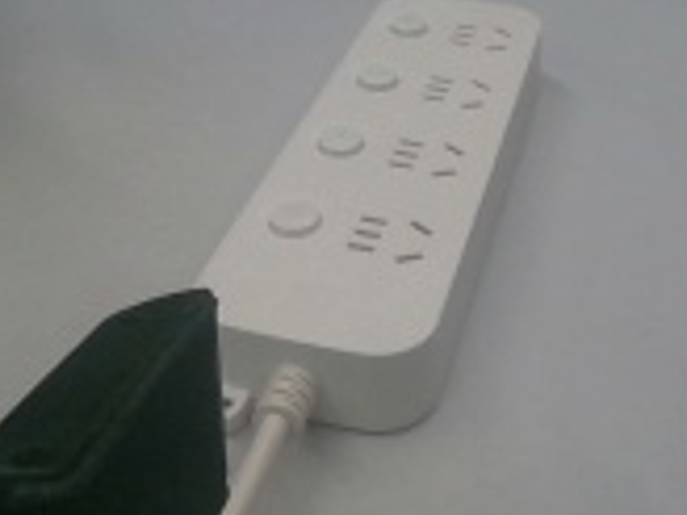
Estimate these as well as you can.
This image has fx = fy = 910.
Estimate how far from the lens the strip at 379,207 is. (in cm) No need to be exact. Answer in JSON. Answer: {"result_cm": 27}
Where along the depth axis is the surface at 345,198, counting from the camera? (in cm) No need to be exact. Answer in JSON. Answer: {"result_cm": 28}
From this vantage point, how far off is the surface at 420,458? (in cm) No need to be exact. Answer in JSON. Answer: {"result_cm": 24}
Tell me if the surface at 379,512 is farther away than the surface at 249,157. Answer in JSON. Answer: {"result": false}
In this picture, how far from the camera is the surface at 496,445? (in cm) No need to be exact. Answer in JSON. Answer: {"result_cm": 24}
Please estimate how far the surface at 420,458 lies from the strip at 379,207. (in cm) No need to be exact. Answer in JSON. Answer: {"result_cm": 8}
